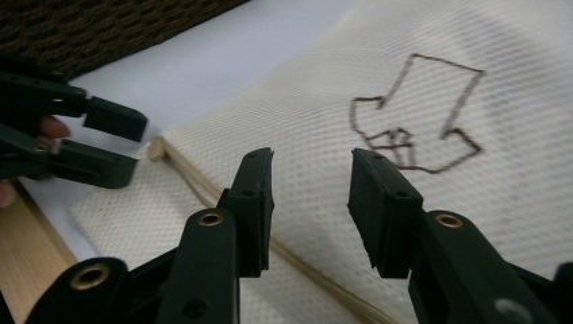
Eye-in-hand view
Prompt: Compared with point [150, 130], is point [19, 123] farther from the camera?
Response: Nope.

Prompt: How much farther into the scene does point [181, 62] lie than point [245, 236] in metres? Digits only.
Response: 0.238

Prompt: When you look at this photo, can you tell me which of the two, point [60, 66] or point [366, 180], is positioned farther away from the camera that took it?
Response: point [60, 66]

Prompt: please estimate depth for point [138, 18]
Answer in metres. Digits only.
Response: 0.316

